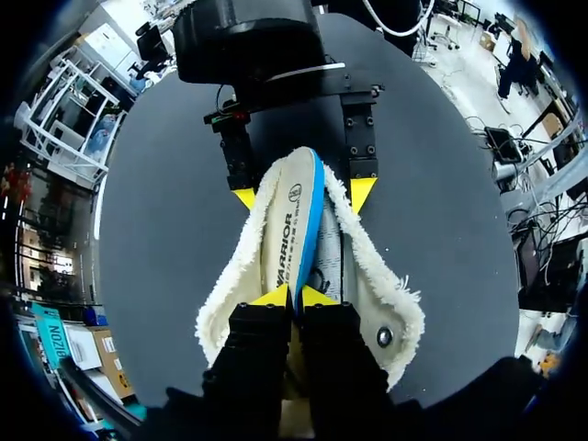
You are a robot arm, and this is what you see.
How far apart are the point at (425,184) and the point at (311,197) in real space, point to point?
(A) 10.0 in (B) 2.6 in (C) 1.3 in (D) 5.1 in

(D)

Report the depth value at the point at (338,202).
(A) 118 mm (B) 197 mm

(A)

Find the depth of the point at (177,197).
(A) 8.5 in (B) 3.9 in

(A)

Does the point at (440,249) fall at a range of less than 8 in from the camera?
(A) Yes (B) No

(A)

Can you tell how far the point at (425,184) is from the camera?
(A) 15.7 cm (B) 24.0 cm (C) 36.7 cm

(A)

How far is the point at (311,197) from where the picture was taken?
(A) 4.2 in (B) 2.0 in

(A)

